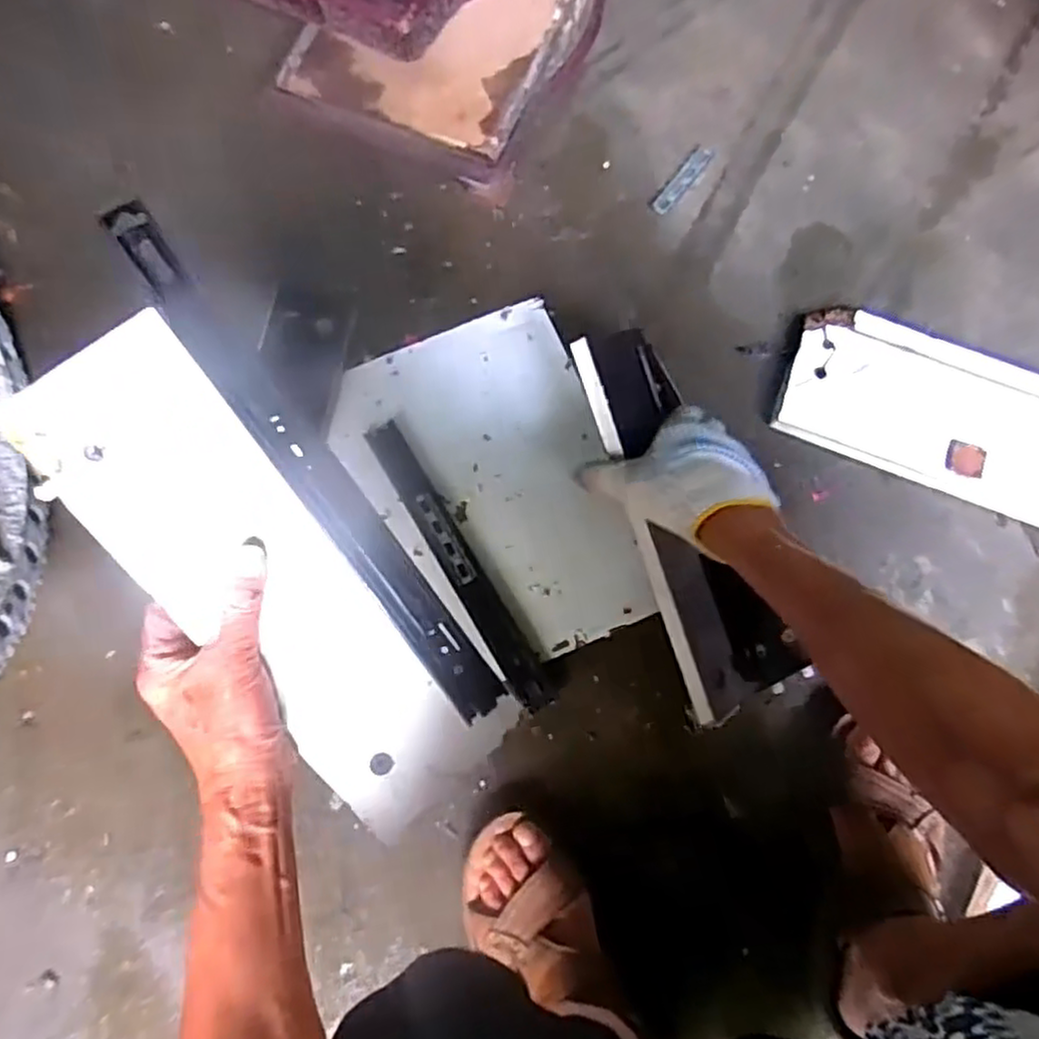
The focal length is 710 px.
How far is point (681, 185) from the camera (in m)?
0.80
